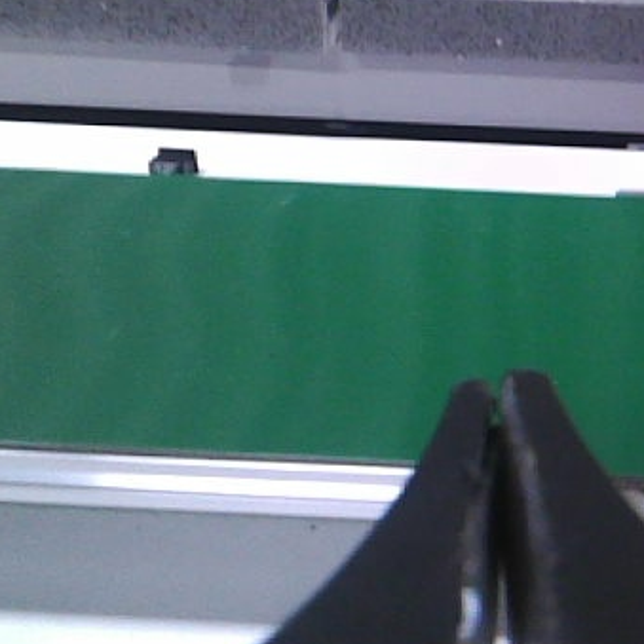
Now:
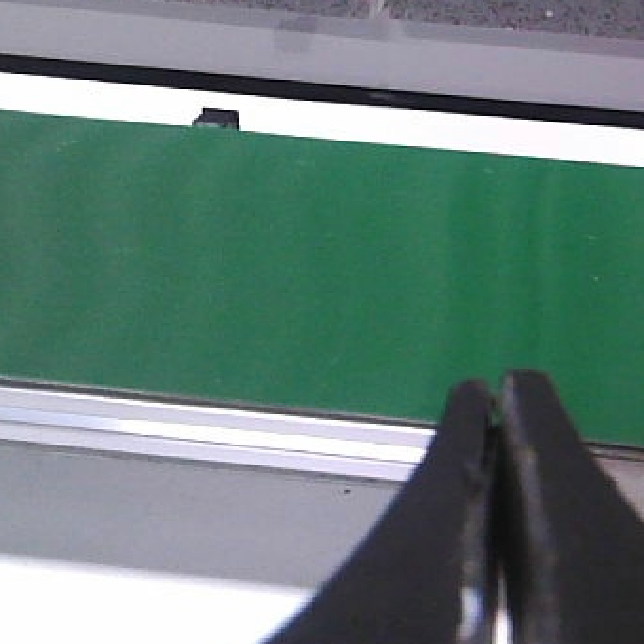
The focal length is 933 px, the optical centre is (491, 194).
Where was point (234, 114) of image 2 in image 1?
[191, 154]
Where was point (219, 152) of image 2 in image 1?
[184, 200]
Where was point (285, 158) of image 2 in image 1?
[241, 202]
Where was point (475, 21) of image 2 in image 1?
[427, 51]
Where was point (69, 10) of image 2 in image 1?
[22, 55]
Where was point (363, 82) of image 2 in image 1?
[320, 113]
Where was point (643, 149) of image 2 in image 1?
[597, 168]
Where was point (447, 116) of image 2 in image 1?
[404, 144]
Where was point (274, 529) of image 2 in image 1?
[241, 573]
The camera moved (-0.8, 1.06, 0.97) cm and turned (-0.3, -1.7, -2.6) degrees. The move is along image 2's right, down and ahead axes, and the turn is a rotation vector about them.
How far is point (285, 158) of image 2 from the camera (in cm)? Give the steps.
In image 1: (241, 202)
Lens distortion: small
Corrected for the turn = (241, 202) rotated by (0.3, 1.7, 2.6) degrees = (270, 186)
Parallax in y = 186 - 158 = 28 px
Pixels from centre = 186 - 194 = -8 px
Depth = (focal length · move down - pixels from centre · move ahead) / parallax = (933 · 1.06 - (-8) · 0.97) / 28 = (988.98 - (-7.76)) / 28 = 996.74 / 28 = 35.6 cm
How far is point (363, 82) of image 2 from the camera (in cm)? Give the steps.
In image 1: (320, 113)
Lens distortion: small
Corrected for the turn = (320, 113) rotated by (0.3, 1.7, 2.6) degrees = (352, 101)
Parallax in y = 101 - 82 = 19 px
Pixels from centre = 101 - 194 = -93 px
Depth = (focal length · move down - pixels from centre · move ahead) / parallax = (933 · 1.06 - (-93) · 0.97) / 19 = (988.98 - (-90.21)) / 19 = 1079.19 / 19 = 56.8 cm
